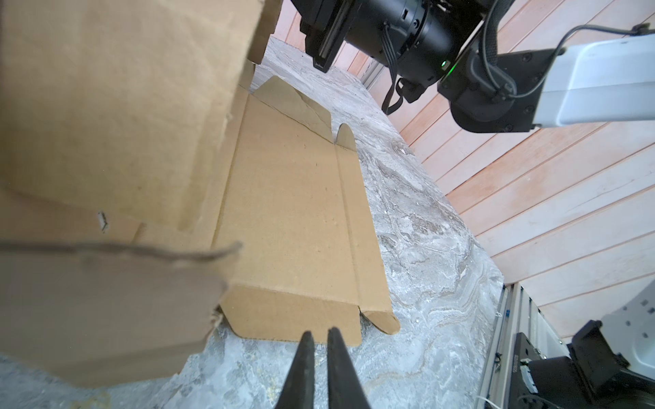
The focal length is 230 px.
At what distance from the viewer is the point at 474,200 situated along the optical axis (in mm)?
656

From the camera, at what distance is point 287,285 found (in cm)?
20.6

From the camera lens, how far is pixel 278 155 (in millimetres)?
289

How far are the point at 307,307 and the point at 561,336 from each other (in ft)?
2.440

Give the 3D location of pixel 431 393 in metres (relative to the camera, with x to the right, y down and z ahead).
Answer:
(0.121, 0.186, 0.250)

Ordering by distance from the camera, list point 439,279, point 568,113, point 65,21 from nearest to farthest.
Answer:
point 65,21
point 568,113
point 439,279

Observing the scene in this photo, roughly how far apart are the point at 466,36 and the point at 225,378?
0.323 m

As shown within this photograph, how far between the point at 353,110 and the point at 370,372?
518mm

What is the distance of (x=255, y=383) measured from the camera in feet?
0.536

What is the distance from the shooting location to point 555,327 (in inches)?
22.67

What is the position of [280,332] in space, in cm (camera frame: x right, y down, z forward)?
(-3.3, 9.2, 18.6)

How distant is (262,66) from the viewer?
0.414 meters

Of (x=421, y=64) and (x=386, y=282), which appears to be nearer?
(x=421, y=64)

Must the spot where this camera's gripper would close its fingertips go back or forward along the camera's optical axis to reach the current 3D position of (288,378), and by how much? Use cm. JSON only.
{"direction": "back", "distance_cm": 2.5}

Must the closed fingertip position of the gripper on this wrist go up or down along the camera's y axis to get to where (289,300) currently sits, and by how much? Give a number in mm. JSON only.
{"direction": "down", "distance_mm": 23}

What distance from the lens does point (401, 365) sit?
0.246 meters

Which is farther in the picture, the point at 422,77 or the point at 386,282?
the point at 386,282

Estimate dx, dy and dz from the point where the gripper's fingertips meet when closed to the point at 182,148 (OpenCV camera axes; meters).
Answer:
(-0.034, -0.066, -0.036)

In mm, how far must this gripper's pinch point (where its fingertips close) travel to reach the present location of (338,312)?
135

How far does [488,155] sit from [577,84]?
1.719ft

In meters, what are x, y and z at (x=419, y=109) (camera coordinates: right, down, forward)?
(0.311, -0.298, 0.719)

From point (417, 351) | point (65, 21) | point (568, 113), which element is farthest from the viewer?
point (417, 351)

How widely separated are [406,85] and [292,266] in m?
0.209

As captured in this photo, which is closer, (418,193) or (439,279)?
(439,279)

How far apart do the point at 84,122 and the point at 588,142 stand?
2.626ft

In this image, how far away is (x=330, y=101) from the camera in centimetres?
51.6

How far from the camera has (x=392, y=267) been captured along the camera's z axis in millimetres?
327
